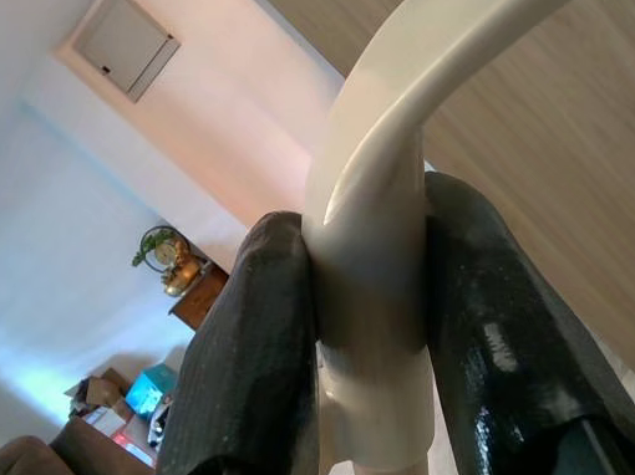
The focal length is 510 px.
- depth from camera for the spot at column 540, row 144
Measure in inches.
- 34.9 in
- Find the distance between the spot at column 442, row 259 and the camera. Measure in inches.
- 2.9 in
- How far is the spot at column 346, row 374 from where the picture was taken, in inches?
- 3.7 in
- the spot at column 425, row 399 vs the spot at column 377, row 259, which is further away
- the spot at column 425, row 399
